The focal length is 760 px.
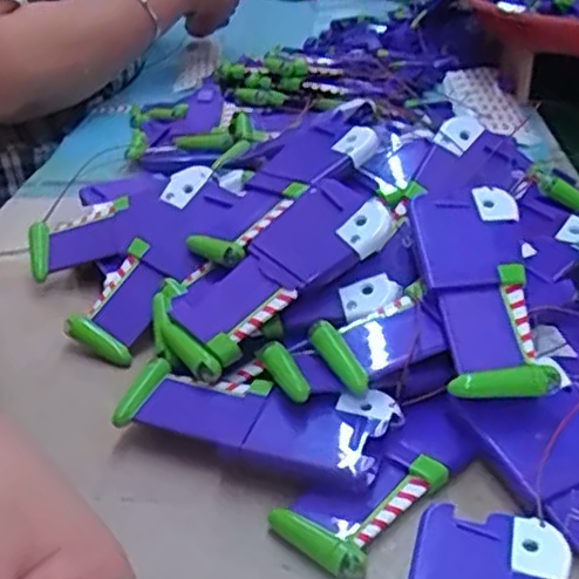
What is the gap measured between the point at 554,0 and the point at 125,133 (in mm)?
432

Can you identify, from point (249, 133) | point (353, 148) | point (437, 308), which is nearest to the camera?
point (437, 308)

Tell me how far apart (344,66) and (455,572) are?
19.21 inches

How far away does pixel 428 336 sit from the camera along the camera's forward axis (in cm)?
34.5

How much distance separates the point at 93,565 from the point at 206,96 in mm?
505

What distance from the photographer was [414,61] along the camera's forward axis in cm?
84.3

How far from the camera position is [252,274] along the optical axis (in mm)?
380

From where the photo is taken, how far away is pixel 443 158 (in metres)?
0.42

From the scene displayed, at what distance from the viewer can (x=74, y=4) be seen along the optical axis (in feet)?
2.25

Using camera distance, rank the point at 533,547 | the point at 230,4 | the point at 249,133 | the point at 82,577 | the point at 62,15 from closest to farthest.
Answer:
the point at 82,577
the point at 533,547
the point at 249,133
the point at 62,15
the point at 230,4

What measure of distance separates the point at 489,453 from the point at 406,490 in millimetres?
38

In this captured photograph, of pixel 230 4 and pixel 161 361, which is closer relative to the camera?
pixel 161 361

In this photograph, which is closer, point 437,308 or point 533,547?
point 533,547

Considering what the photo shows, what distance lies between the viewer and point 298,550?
0.29 meters

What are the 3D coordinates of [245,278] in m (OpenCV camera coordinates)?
(-0.022, -0.006, 0.383)

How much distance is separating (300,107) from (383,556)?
0.42 metres

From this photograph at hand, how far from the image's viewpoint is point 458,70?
782 millimetres

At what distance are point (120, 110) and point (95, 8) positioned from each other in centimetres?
10.0

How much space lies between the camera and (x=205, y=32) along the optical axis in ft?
3.08

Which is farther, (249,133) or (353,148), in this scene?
(249,133)

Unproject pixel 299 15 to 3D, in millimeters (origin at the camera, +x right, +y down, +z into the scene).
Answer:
(16, -433, 1193)

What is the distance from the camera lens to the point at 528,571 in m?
0.27

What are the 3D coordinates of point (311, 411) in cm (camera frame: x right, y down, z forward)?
(0.9, 5.3, 32.9)
